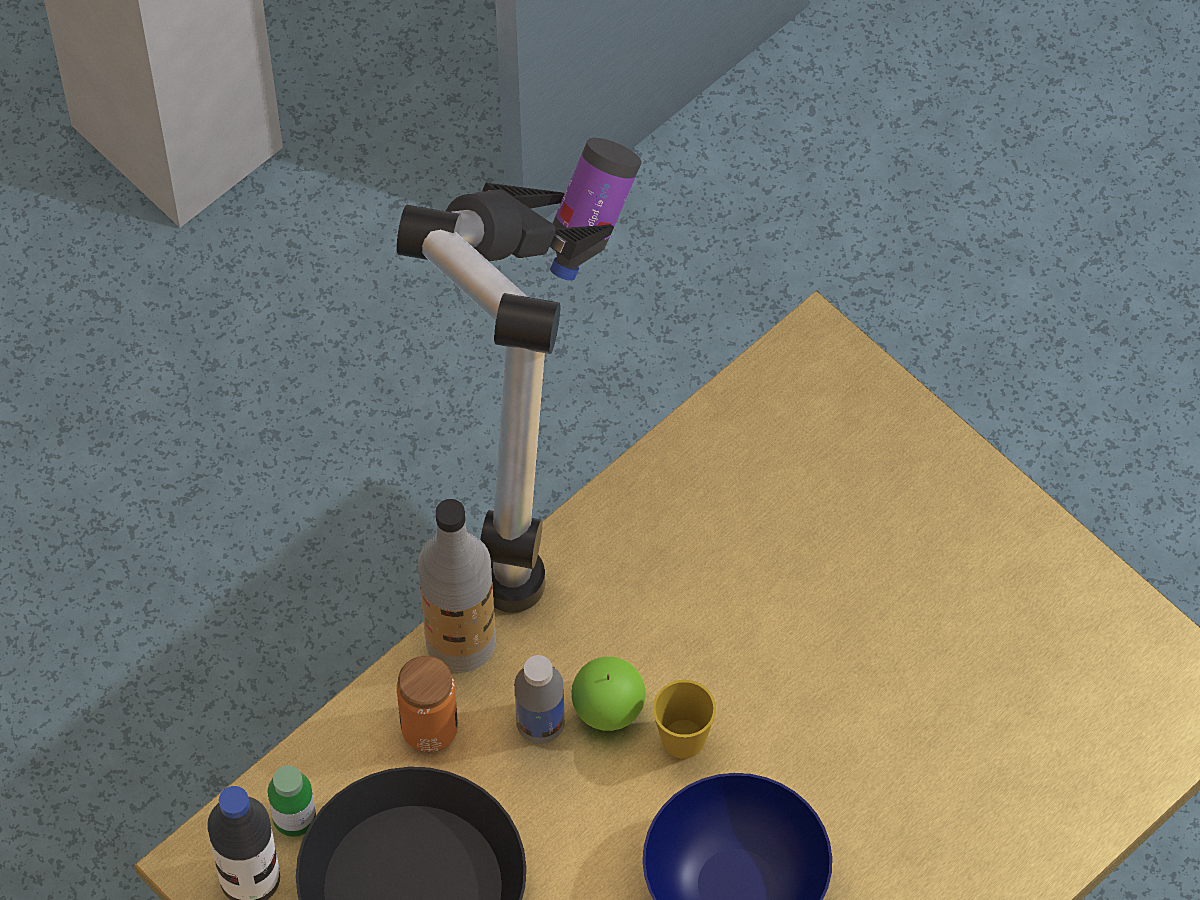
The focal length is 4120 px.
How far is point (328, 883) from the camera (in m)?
4.319
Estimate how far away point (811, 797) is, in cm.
436.6
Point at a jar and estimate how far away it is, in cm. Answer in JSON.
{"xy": [427, 704], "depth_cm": 428.9}
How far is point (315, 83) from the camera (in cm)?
552.1
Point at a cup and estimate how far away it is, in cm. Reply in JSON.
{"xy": [684, 717], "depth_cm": 440.2}
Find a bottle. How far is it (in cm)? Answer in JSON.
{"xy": [291, 801], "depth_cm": 428.2}
